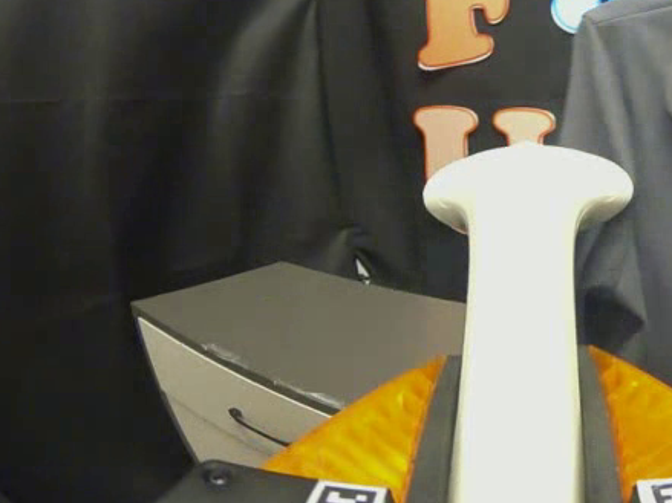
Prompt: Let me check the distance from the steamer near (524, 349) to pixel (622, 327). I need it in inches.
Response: 8.1

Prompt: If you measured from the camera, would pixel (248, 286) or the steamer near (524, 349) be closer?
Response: steamer near (524, 349)

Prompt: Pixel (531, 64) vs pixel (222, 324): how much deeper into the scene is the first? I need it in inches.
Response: 8.4

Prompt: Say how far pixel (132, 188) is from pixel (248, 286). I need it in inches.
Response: 13.9

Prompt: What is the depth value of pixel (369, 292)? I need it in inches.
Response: 29.8

